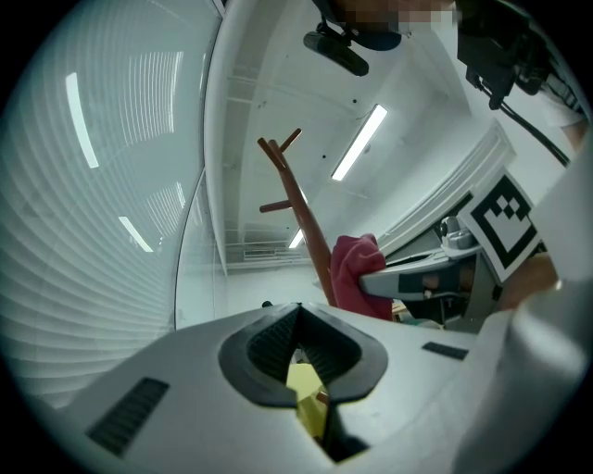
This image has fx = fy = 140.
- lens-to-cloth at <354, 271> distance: 0.16 meters
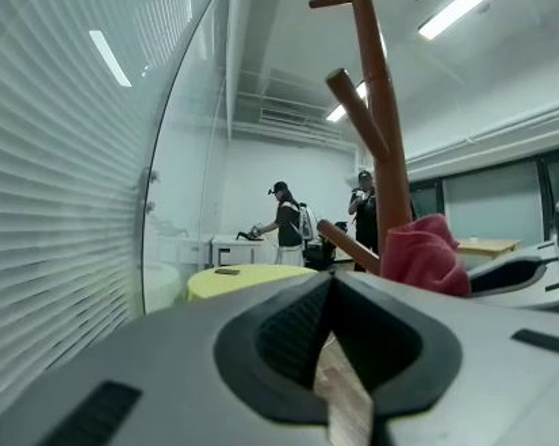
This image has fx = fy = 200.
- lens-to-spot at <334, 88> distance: 0.12 meters
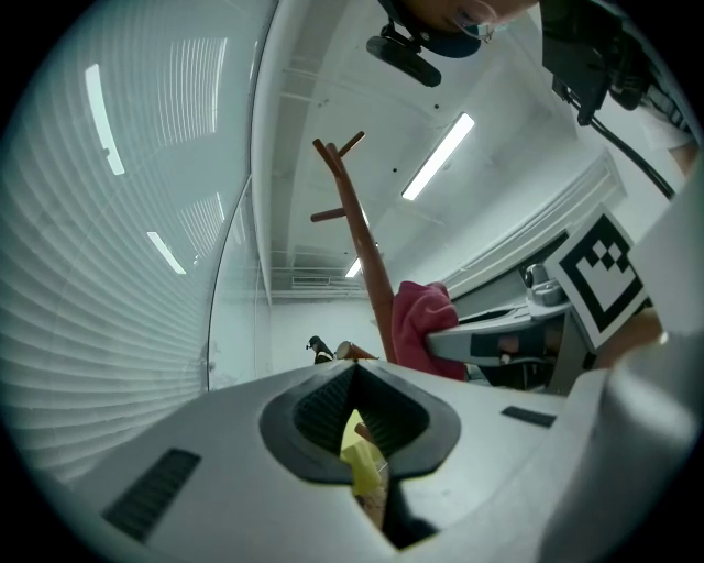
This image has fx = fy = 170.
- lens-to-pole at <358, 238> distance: 0.24 meters
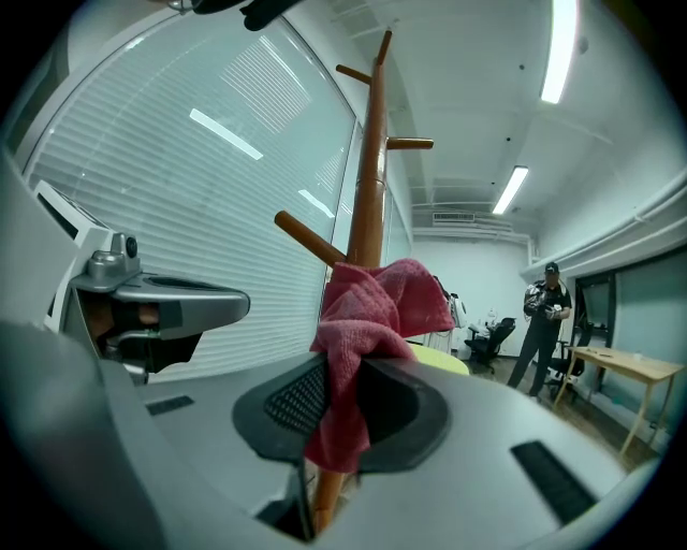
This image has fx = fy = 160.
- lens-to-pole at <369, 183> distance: 0.15 meters
